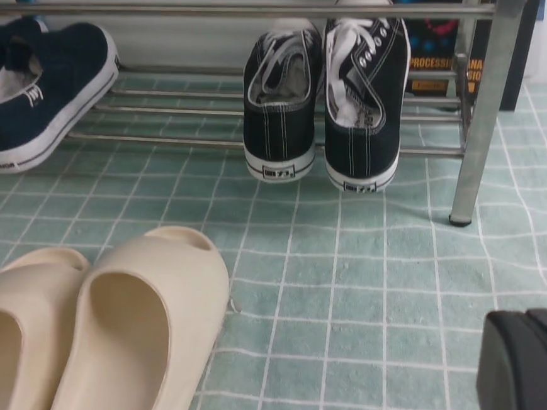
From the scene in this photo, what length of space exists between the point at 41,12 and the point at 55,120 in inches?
4.41

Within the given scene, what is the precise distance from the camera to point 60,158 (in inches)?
28.93

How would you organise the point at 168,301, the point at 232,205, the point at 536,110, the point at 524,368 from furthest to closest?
the point at 536,110
the point at 232,205
the point at 168,301
the point at 524,368

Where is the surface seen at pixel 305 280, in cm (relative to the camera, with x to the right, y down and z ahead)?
(3.1, 7.2, 53.9)

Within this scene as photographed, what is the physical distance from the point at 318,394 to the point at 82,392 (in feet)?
0.599

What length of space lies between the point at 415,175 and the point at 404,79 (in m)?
0.117

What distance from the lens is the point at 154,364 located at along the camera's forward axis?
1.481ft

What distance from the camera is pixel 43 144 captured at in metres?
0.588

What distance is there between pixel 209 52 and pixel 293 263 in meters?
0.410

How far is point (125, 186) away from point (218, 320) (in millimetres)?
251

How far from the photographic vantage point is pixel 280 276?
546 millimetres

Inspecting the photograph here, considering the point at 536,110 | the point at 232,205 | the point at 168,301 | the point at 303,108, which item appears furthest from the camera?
the point at 536,110

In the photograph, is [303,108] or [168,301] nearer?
[168,301]

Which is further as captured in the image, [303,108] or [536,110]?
[536,110]

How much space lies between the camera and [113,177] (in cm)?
69.4

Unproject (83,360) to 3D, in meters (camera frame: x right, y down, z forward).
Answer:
(-0.150, 0.123, 0.452)

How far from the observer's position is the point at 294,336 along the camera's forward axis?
49.3cm

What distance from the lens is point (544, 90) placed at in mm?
739

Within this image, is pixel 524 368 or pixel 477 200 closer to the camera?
pixel 524 368

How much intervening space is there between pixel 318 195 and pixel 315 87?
0.128m

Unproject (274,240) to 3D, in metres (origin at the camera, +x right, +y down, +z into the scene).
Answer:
(0.001, 0.037, 0.583)

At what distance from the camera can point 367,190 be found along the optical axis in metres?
0.529

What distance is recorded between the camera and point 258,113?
49.9 cm
